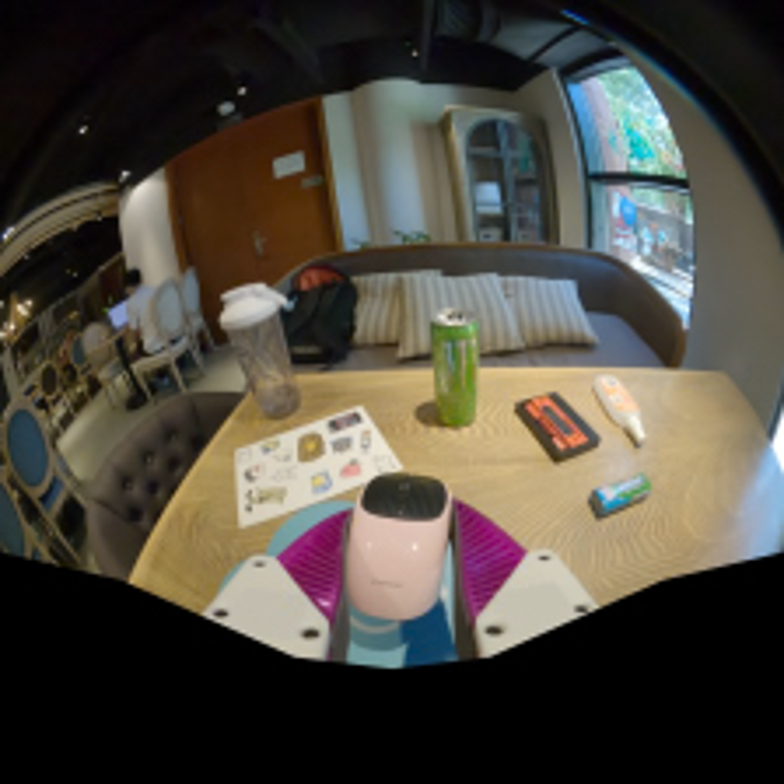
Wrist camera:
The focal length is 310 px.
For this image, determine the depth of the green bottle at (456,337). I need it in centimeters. 33.9 centimeters
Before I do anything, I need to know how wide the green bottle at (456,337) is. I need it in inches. 2.0 inches
